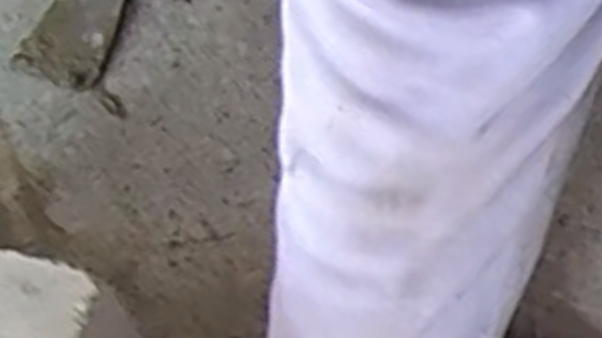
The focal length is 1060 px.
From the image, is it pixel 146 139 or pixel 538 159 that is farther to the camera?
pixel 146 139

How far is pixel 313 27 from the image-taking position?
0.306 metres

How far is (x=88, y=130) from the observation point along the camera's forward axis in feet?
1.770

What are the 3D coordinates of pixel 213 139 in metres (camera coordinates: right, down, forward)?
(-0.043, -0.015, 0.531)

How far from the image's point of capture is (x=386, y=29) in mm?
286

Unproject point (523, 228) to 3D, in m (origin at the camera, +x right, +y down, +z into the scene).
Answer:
(0.066, 0.018, 0.314)

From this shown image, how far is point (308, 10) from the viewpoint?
1.009 feet

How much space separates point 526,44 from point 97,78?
316mm

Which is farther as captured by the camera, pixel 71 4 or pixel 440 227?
pixel 71 4

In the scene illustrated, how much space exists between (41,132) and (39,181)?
27 mm

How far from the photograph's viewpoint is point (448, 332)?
316mm

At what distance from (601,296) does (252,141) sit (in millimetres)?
183

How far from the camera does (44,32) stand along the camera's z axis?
0.560 metres

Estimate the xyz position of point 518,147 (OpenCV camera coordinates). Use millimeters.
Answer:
(62, -6, 298)

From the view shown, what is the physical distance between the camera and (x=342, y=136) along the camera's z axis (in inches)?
11.80

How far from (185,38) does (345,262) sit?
0.919 ft

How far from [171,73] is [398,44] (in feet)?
0.921

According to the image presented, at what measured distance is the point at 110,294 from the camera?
496 mm

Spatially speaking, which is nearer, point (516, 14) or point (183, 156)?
point (516, 14)

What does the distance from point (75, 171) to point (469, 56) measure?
292mm

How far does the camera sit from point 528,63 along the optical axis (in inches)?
11.09
